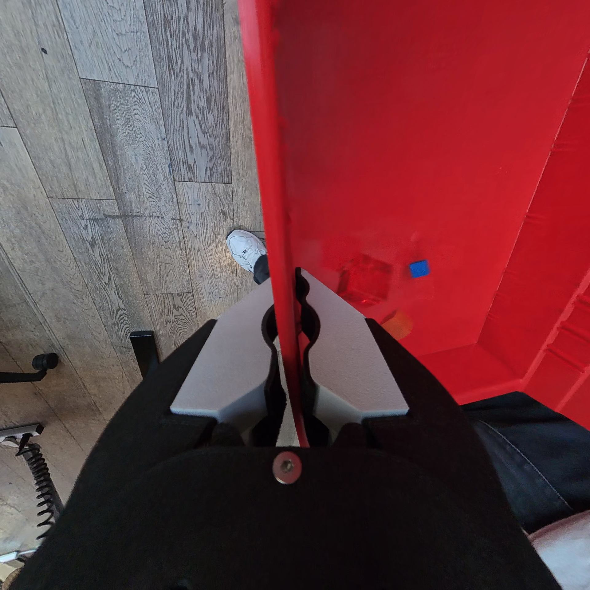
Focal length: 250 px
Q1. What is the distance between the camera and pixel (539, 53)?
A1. roughly 137 millimeters

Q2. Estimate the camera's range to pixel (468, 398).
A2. roughly 207 millimeters

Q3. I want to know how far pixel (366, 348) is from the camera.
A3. roughly 83 millimeters

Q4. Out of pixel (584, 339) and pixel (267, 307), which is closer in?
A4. pixel (267, 307)

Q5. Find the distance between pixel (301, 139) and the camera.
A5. roughly 135 millimeters

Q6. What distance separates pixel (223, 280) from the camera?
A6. roughly 942 millimeters

